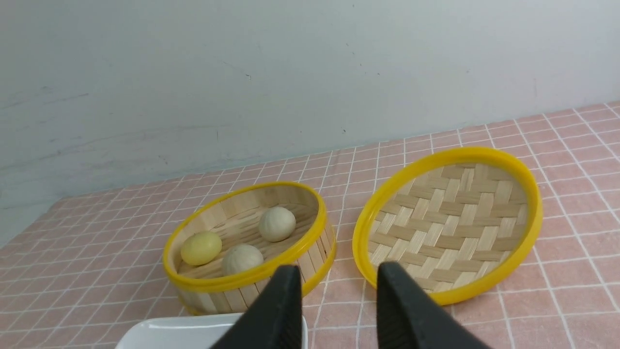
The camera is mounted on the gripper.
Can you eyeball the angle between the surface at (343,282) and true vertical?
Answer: Approx. 90°.
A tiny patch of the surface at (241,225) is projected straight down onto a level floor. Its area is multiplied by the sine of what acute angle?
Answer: Approx. 87°.
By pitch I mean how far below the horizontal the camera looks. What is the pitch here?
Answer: Approx. 25°.
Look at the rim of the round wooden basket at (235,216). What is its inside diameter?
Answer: Approx. 21.9 centimetres.
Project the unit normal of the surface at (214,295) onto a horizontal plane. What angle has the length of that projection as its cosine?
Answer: Approx. 0°.
